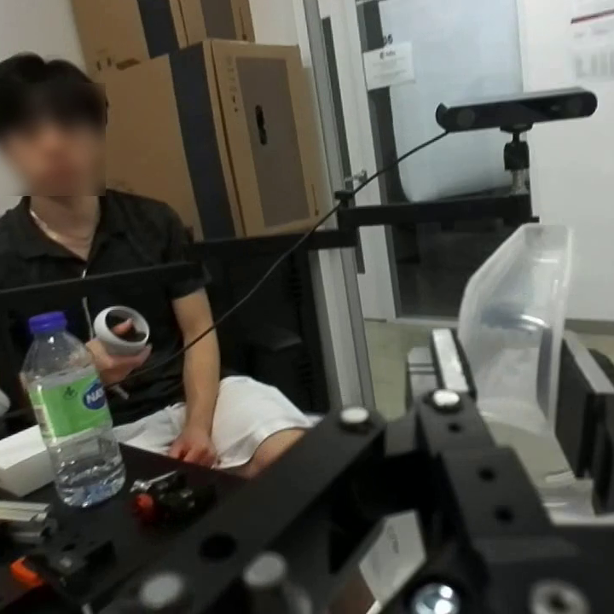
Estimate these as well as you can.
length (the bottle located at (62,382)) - 20.9 centimeters
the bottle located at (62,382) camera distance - 65.1 centimeters
